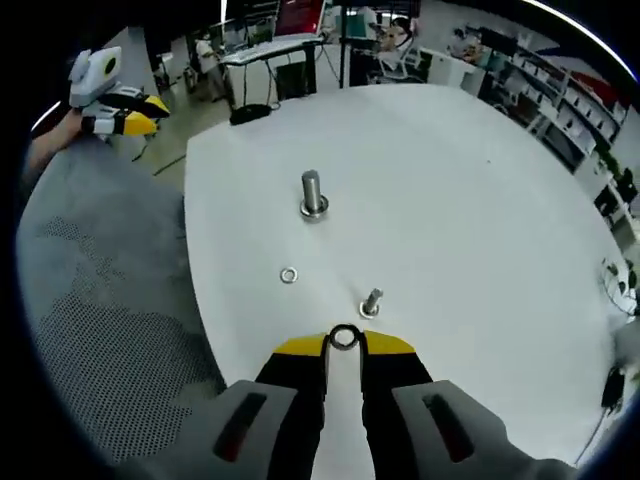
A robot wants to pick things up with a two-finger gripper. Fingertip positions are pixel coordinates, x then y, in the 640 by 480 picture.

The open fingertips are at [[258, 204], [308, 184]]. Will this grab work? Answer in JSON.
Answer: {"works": false, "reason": "slips"}

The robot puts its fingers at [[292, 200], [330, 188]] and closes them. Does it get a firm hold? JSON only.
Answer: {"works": true}

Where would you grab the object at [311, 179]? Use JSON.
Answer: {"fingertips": [[289, 199], [333, 189]]}

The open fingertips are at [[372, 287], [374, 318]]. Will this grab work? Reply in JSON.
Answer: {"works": true}

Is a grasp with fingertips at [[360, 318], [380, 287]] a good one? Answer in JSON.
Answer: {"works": true}

